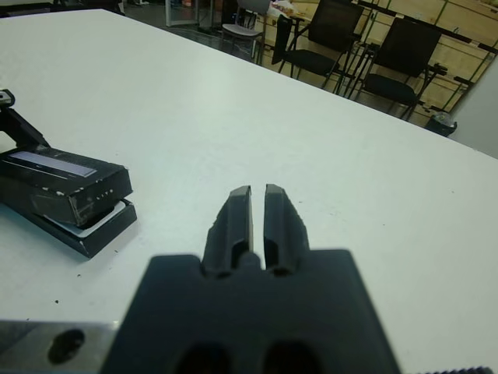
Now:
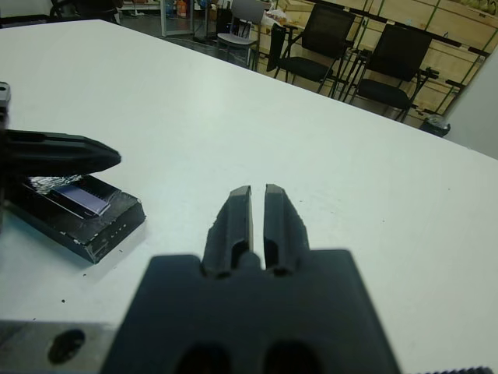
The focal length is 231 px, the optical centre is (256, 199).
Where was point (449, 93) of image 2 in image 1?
[457, 91]
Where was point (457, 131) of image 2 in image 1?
[462, 130]
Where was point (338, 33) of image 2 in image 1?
[345, 25]
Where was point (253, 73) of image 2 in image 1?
[256, 67]
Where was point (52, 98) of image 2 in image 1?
[52, 91]
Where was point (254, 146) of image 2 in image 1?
[254, 144]
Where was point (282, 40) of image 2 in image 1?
[288, 32]
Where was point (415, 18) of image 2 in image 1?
[424, 12]
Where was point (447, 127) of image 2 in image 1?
[453, 125]
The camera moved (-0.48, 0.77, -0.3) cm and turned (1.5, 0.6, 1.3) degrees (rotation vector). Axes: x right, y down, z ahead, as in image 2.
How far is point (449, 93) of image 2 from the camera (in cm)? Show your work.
In image 1: (457, 91)
Lens distortion: small
Corrected for the turn = (457, 91) rotated by (-1.5, -0.6, -1.3) degrees = (448, 95)
Shift in y = 95 - 93 = 2 px, too small to triangulate
Depth: about 213.2 cm
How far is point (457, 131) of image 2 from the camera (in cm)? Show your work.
In image 1: (462, 130)
Lens distortion: small
Corrected for the turn = (462, 130) rotated by (-1.5, -0.6, -1.3) degrees = (455, 133)
Shift in x = 455 - 457 = -2 px, too small to triangulate
Depth: about 210.7 cm
